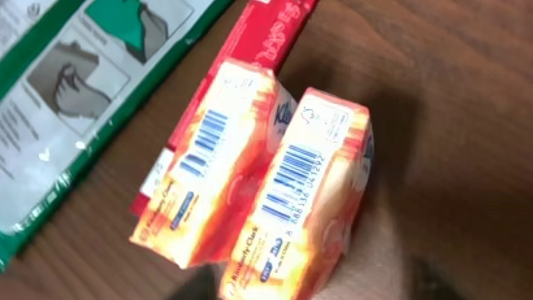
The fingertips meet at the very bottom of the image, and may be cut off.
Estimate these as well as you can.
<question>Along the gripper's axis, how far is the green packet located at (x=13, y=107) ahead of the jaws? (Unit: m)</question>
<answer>0.138</answer>
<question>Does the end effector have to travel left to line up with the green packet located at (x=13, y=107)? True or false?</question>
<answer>true</answer>
